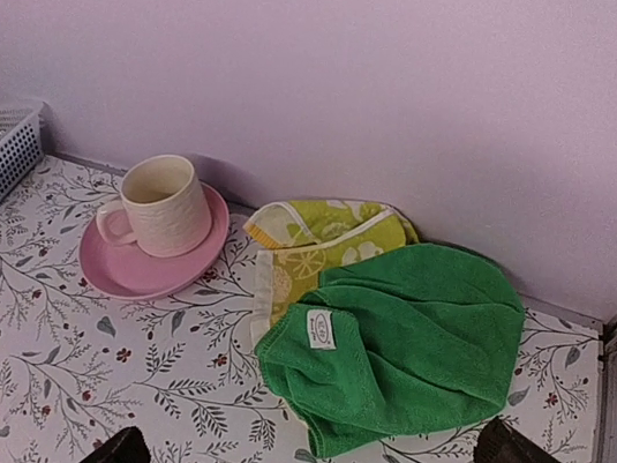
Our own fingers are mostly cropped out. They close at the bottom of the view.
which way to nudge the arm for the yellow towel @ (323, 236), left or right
Right, that's it.
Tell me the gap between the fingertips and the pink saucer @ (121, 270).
It's 41.6 cm.
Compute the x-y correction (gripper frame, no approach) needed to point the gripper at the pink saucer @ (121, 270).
To center the pink saucer @ (121, 270) on the tool axis, the gripper moves 22.6 cm to the left and 12.3 cm down.
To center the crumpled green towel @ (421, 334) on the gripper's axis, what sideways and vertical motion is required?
To center the crumpled green towel @ (421, 334) on the tool axis, the gripper moves 10.1 cm to the right and 12.2 cm down.
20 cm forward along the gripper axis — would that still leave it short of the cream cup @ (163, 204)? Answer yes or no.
Yes.
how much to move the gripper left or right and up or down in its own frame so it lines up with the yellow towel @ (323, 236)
The sideways and vertical offset from the gripper's axis to the yellow towel @ (323, 236) is 1.7 cm to the right and 8.2 cm down.
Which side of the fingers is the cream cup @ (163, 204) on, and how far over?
Roughly 15.3 cm to the left for the cream cup @ (163, 204).
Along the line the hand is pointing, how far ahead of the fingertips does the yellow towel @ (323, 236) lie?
Approximately 33.3 cm.
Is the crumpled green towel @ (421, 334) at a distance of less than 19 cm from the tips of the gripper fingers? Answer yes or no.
No.
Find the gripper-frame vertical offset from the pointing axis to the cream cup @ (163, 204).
The up/down offset of the cream cup @ (163, 204) from the tool axis, in the end effector's frame, is 3.8 cm down.
